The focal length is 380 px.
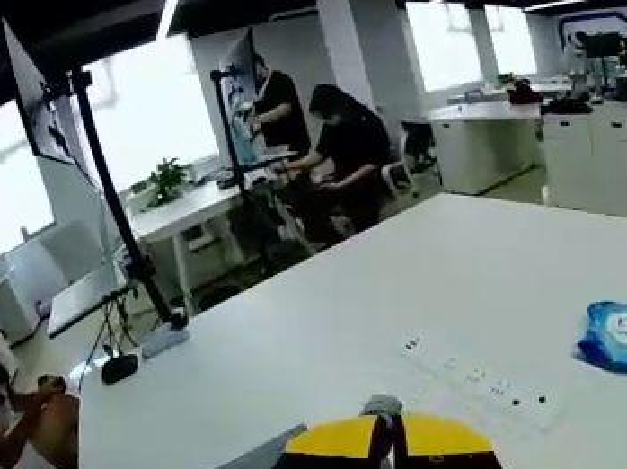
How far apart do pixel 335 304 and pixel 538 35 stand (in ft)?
22.51

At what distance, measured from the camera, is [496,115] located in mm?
2699

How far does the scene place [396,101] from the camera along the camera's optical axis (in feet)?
14.33

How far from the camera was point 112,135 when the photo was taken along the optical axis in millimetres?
4029

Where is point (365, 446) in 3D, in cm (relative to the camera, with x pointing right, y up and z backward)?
(1.1, -5.4, -8.5)

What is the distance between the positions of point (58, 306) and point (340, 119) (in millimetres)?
1820

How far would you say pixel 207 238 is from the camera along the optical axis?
423.1 centimetres

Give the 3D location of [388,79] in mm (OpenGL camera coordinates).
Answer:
(863, 1888, -4282)

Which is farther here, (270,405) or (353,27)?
(353,27)

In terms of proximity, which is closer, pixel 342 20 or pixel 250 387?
pixel 250 387

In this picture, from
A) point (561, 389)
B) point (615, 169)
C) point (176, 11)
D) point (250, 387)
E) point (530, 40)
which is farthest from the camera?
point (530, 40)

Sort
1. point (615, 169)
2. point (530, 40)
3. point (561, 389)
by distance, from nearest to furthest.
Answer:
1. point (561, 389)
2. point (615, 169)
3. point (530, 40)

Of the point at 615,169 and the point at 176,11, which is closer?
the point at 615,169

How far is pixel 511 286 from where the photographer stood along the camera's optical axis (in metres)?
0.60

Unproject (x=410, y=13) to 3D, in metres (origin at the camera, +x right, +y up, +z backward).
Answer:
(1.299, 3.292, -4.801)

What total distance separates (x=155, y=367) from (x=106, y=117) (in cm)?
428.0

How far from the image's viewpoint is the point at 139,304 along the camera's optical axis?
321.3cm

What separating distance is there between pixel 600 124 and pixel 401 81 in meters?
2.84

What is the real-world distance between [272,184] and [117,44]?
337.1cm

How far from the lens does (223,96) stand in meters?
2.03

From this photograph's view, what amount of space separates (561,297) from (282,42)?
16.711ft

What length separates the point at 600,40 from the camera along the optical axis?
3.88 m

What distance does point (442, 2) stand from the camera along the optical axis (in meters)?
4.96
